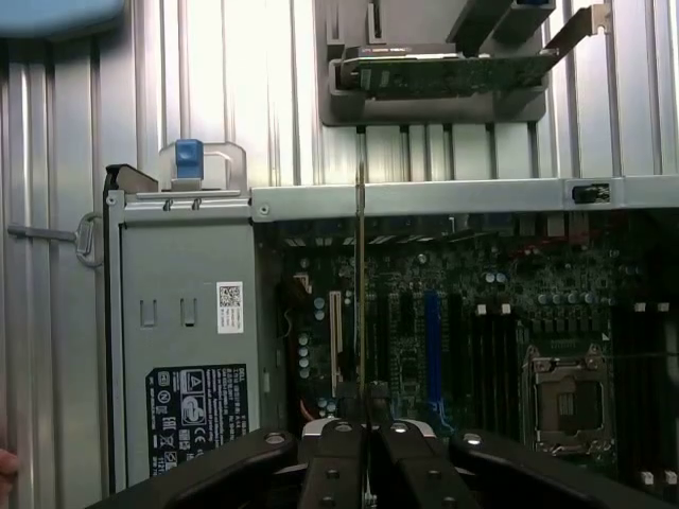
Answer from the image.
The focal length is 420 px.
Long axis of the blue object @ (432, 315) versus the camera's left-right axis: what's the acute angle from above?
90°

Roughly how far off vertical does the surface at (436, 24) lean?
90°

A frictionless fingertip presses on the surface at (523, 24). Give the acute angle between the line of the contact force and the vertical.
85°

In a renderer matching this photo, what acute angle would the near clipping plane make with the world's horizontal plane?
3°

